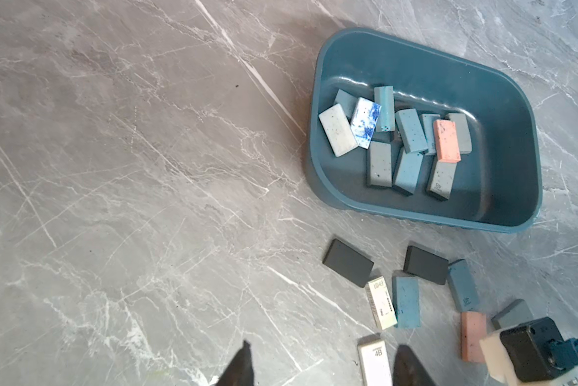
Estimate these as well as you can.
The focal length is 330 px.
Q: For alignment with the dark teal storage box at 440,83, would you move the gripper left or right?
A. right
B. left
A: A
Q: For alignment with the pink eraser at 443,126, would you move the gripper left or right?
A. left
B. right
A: B
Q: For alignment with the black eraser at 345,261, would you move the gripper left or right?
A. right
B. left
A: A
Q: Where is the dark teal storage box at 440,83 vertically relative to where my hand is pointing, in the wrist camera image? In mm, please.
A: Up 7 mm.
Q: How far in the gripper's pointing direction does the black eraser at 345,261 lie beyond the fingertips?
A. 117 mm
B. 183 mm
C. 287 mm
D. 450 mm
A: B
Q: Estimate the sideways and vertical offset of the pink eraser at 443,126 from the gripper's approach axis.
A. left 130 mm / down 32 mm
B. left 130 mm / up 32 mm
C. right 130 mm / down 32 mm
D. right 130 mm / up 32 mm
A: C
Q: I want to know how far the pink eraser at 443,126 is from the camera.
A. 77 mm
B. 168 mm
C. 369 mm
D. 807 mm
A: C
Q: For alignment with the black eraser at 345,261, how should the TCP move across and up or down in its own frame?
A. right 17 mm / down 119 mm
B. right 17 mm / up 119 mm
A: A
